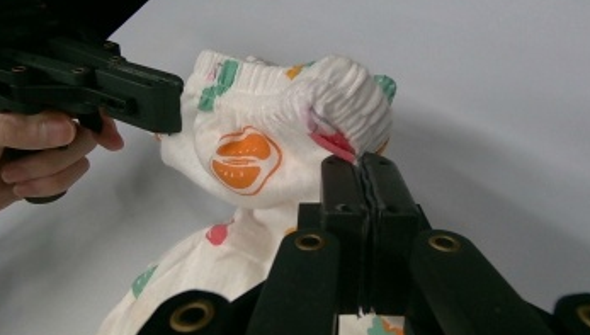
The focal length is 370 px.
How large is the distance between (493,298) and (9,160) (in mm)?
257

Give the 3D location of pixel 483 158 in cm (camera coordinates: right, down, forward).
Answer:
(8.8, -0.4, 16.5)

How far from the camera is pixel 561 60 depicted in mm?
172

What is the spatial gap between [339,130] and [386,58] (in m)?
0.150

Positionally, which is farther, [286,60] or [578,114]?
[286,60]

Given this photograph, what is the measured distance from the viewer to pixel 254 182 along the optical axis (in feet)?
0.462

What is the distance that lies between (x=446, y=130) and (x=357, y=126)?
3.91 inches

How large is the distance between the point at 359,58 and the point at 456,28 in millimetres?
63

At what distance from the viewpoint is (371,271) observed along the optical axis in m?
0.078

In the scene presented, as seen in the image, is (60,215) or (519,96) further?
(60,215)

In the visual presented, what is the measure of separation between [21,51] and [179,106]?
8.5 centimetres

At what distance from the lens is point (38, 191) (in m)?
0.233

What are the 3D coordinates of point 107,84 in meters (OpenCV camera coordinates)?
(-0.085, -0.038, 0.171)

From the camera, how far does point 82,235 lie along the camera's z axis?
0.294 metres

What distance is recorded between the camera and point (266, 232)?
19.2 centimetres

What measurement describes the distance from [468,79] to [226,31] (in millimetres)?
248

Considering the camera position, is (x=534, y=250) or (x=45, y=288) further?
(x=45, y=288)

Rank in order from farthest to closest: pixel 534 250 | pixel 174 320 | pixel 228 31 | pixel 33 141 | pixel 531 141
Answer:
pixel 228 31, pixel 33 141, pixel 531 141, pixel 534 250, pixel 174 320

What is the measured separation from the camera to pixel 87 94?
0.172 m

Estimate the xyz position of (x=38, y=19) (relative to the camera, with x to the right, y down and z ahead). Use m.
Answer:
(-0.135, -0.078, 0.199)

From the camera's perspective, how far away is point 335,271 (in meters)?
0.063

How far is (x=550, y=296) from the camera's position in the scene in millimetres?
128

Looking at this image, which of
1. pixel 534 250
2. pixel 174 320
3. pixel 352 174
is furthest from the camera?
pixel 534 250
